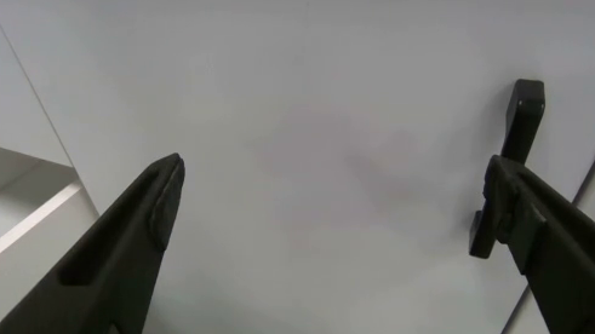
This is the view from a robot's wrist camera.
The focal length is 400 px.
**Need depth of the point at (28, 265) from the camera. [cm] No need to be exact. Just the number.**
40

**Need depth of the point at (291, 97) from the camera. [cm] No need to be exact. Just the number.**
24

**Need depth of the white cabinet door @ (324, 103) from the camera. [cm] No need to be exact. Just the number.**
23

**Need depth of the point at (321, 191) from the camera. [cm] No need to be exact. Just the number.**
27

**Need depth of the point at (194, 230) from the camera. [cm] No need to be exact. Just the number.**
37

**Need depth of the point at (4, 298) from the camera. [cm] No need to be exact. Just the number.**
39

